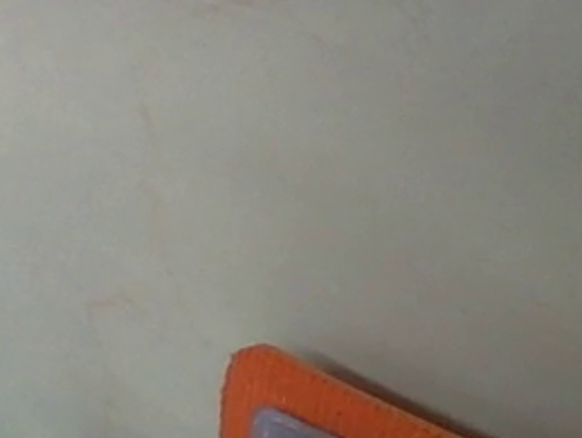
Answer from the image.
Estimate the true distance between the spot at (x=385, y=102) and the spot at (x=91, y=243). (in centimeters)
Straight line: 6.2 cm.
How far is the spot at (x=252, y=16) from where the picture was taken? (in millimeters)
Maybe 109 mm.
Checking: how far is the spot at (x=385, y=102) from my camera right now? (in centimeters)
The depth is 10.0 cm.
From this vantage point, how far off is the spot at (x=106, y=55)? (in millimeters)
128 mm or so.
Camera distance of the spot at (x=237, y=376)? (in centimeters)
Around 11.5 cm.
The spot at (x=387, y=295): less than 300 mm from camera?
Yes
